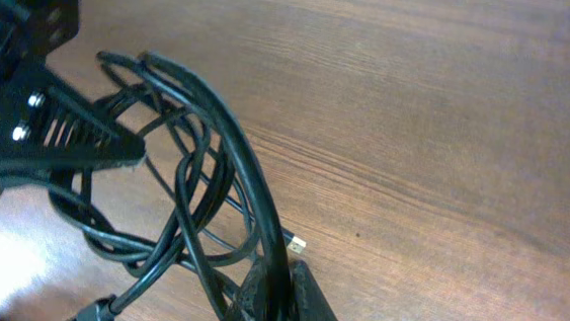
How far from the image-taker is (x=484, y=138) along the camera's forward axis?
426 millimetres

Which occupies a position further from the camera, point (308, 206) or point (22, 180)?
point (308, 206)

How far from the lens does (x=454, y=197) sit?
400 millimetres

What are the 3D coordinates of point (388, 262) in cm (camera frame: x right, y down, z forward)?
(11.9, 11.8, 37.8)

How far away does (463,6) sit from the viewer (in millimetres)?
519

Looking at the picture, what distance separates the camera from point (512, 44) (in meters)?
0.481

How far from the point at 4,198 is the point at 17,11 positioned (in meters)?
0.388

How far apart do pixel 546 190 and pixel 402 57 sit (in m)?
0.256

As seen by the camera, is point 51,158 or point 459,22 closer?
point 51,158

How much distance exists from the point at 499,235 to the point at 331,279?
0.661 ft

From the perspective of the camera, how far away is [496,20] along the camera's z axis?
501 millimetres

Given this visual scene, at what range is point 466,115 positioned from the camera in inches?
17.39

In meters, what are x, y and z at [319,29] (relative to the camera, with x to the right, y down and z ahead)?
(0.056, -0.212, 0.528)

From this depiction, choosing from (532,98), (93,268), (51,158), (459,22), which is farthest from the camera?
(459,22)

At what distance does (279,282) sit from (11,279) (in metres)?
0.490

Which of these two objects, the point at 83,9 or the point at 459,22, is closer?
the point at 459,22

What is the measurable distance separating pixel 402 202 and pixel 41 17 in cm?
38.6

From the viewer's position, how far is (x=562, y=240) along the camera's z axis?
1.212ft

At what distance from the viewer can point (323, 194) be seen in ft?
1.371

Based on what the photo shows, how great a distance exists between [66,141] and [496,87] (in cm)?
50.8

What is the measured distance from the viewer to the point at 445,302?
357 mm

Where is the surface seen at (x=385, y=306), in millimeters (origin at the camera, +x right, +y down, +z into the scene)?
(110, 160, 361)

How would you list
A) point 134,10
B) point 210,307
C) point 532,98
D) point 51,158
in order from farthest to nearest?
point 134,10 → point 532,98 → point 210,307 → point 51,158
